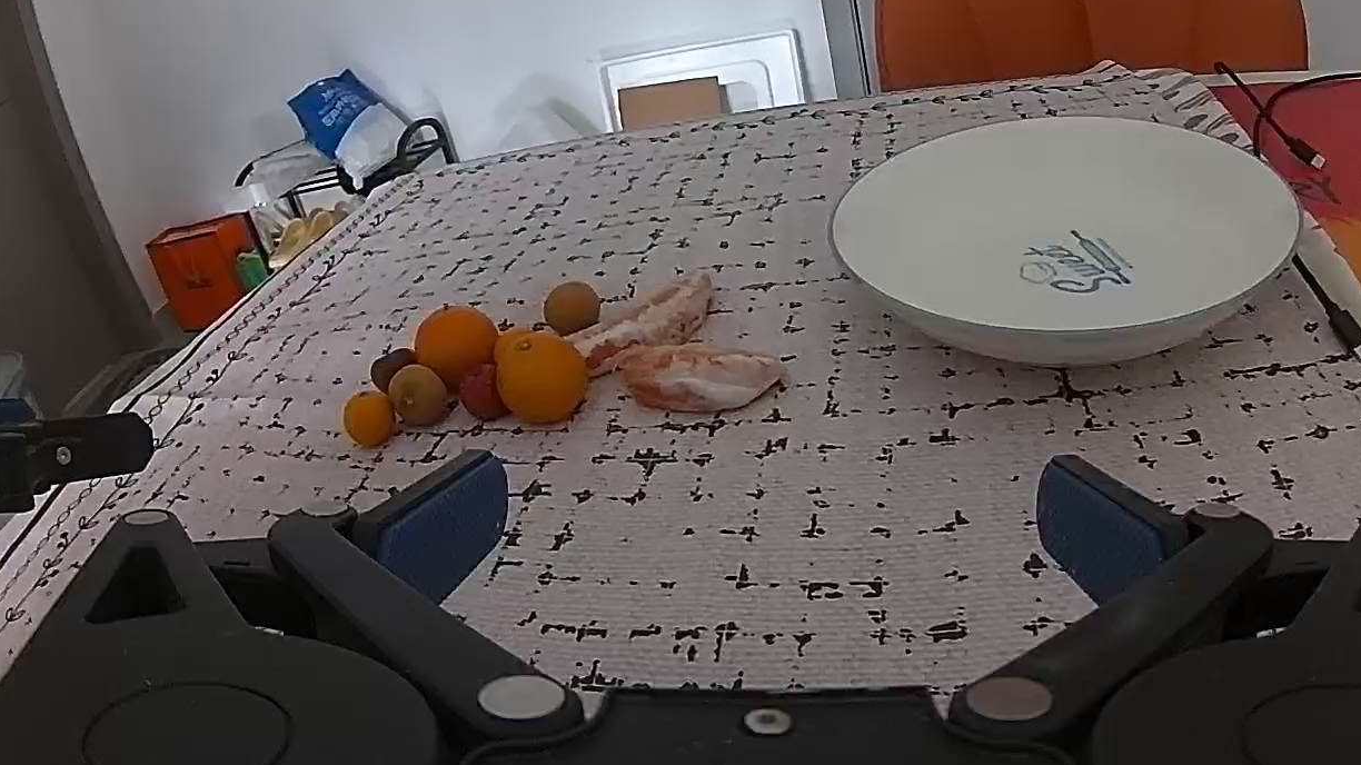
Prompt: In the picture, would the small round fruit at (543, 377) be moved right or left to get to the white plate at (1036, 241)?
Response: right

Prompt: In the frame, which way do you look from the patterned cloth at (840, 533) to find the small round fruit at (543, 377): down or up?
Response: up

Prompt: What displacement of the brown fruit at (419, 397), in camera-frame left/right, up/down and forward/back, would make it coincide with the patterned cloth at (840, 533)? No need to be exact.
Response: 18 cm to the right / 3 cm down / 9 cm back

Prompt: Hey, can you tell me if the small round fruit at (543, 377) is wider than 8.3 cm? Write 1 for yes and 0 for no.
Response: 0

